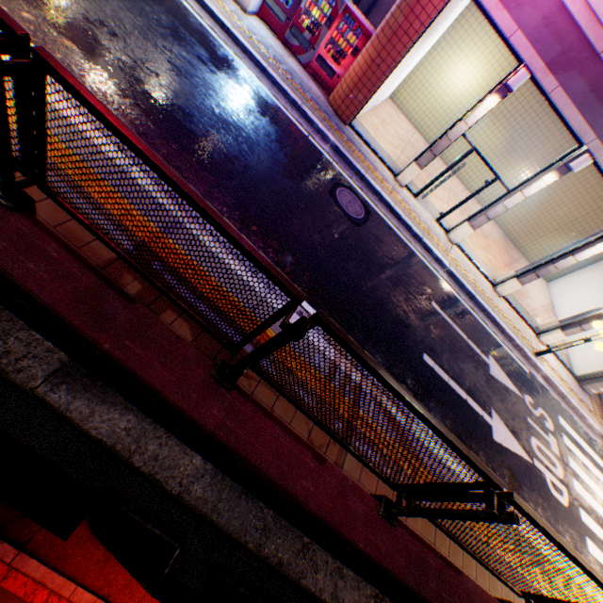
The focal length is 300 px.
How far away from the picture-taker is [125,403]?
2961 mm

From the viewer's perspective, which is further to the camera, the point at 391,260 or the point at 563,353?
the point at 563,353

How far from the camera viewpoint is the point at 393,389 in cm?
228

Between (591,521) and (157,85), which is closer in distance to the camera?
(157,85)

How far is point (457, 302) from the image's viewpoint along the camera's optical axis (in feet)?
32.0

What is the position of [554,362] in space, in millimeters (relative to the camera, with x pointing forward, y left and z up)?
(12211, -10246, -2461)

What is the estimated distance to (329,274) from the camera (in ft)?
21.3

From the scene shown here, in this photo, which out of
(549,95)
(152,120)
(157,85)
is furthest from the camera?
(549,95)

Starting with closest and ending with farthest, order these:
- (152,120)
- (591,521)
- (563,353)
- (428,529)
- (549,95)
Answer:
(428,529), (152,120), (549,95), (591,521), (563,353)

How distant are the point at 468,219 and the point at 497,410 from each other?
21.3ft

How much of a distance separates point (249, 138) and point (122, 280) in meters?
4.91

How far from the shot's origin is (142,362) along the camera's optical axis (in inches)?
98.4

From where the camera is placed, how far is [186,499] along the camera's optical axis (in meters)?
2.92

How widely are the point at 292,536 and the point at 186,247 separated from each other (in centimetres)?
391

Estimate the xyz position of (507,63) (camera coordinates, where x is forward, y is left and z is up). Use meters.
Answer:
(13.06, -8.92, 10.31)

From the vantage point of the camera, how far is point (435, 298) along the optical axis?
8.98 metres

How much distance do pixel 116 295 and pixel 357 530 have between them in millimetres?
3165

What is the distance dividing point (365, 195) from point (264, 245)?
494 cm

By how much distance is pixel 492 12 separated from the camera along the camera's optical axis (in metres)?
7.46

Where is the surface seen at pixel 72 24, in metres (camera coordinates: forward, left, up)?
(5.36, 4.08, 4.94)

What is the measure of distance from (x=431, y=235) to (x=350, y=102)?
513 centimetres

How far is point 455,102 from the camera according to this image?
47.6 ft

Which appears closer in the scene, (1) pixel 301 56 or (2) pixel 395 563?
(2) pixel 395 563
